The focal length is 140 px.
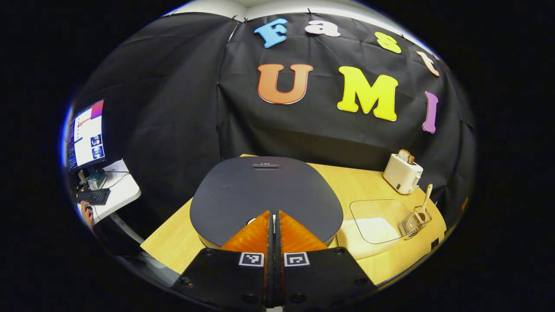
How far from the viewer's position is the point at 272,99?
0.66 meters

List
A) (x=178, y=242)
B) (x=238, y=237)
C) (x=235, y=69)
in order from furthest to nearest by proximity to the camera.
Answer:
(x=235, y=69) > (x=178, y=242) > (x=238, y=237)

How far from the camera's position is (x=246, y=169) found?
22.7cm

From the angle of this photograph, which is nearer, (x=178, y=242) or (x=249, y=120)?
(x=178, y=242)

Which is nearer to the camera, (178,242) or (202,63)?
(178,242)

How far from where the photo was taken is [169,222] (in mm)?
245

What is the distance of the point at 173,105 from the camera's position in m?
0.55

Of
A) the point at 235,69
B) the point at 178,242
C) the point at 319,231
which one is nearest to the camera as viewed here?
the point at 319,231

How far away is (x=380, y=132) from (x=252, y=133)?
2.295 feet

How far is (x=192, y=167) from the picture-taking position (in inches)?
29.87

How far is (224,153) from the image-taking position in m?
0.86

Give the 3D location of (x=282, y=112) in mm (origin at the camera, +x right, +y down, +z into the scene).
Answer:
(32, -254, 666)

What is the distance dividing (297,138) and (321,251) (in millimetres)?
667

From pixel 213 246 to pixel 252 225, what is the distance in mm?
55

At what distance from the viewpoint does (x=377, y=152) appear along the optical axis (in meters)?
0.60

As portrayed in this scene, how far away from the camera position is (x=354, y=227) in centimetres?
29.4

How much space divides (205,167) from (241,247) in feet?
2.88

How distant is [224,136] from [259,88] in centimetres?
40.0

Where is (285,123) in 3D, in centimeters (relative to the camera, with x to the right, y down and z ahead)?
(4.5, -19.3, 67.7)

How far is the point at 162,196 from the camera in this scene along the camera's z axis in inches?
24.82

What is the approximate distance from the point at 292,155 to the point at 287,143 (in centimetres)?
8.4

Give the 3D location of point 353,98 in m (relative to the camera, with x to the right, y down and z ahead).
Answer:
(0.375, -0.326, 0.540)

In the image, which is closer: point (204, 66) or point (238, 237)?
point (238, 237)
